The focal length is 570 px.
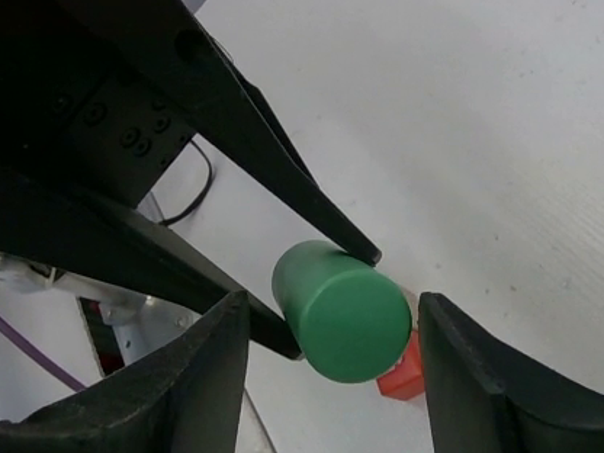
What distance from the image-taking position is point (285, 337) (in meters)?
0.166

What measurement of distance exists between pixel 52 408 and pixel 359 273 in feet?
0.260

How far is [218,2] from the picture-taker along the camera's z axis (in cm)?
62.2

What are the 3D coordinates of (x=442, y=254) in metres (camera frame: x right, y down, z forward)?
(0.088, 0.018, 0.355)

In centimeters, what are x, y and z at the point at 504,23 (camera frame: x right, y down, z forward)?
(14.2, -14.2, 38.8)

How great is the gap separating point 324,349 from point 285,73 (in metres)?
0.403

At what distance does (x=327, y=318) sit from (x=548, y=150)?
0.826 ft

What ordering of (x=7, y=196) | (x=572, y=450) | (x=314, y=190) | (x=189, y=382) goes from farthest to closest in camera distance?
(x=314, y=190) > (x=7, y=196) > (x=189, y=382) > (x=572, y=450)

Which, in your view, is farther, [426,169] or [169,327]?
[169,327]

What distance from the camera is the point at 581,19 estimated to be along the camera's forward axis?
0.354 metres

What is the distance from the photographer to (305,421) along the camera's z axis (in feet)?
1.216

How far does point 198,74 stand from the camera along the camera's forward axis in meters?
0.140

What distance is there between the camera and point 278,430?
381mm

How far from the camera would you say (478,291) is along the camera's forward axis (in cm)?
33.3

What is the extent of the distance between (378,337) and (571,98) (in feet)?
0.875

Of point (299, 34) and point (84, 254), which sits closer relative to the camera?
point (84, 254)

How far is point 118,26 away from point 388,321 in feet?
0.306

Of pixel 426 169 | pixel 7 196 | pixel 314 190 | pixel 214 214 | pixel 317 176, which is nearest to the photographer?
pixel 7 196

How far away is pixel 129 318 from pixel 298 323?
0.380 m

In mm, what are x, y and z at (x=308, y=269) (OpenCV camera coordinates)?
(2, 12, 158)

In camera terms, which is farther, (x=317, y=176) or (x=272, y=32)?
(x=272, y=32)

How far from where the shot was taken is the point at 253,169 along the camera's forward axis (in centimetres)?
15.3

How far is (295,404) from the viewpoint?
380 millimetres
